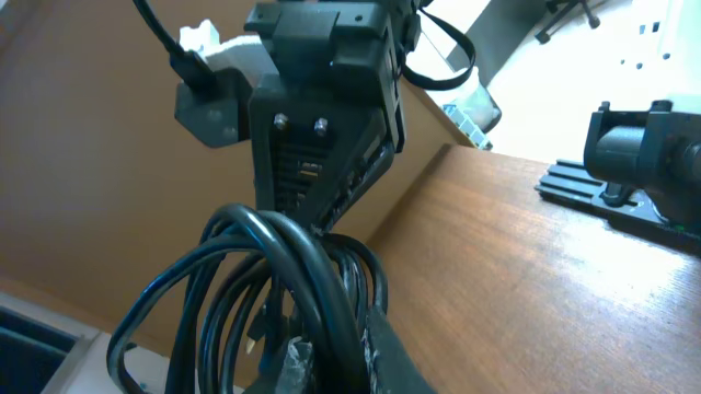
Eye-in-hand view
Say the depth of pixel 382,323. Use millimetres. 80 mm
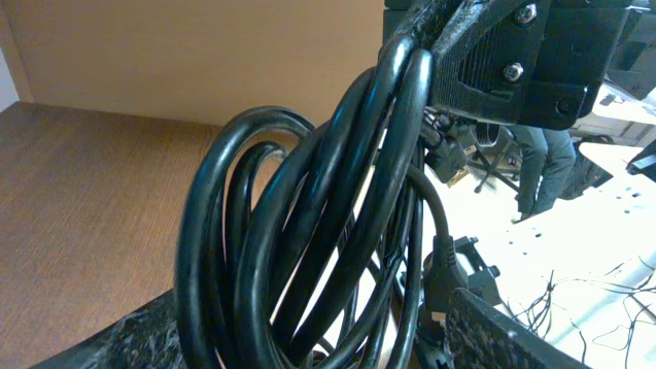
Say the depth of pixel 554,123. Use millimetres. 141 mm
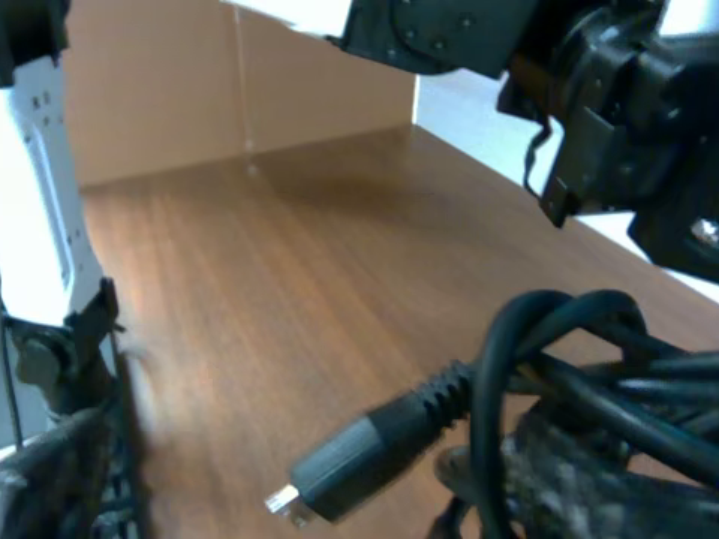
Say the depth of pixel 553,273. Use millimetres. 727 mm
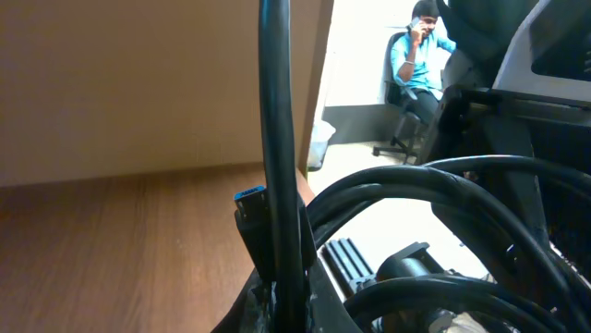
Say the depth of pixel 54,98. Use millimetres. 614 mm
